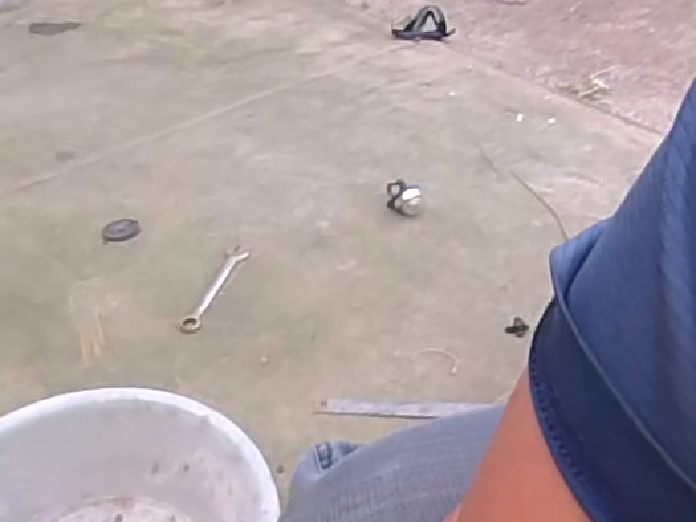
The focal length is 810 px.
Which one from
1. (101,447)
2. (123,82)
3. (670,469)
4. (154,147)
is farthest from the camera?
(123,82)

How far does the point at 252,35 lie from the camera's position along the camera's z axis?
1.877 m

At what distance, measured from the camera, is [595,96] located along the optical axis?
5.273 feet

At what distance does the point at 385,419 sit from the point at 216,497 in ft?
0.720

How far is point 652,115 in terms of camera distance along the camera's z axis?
1523mm

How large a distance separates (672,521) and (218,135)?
4.436 ft

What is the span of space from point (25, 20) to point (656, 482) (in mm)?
2120

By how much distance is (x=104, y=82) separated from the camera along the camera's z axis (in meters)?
1.668

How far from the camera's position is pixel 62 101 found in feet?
5.219

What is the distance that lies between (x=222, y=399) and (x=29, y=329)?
0.970 ft

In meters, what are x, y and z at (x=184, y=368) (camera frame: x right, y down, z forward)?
(-0.206, 0.136, 1.022)

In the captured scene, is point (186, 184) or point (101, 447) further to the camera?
point (186, 184)

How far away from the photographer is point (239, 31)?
74.13 inches

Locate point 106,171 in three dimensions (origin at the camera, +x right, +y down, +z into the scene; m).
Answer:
(-0.406, -0.151, 1.361)

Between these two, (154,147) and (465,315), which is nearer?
(465,315)

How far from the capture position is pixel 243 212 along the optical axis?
1.248 meters

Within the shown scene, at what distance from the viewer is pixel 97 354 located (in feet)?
3.426

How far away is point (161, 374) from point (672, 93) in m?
1.139

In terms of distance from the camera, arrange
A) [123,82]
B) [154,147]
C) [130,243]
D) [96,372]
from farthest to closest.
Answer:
[123,82] > [154,147] > [130,243] > [96,372]

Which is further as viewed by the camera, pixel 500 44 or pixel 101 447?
pixel 500 44

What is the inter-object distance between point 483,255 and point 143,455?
0.569 metres

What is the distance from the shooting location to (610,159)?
1376 mm

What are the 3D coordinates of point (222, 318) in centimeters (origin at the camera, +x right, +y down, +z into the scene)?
(-16.7, 7.6, 107.5)
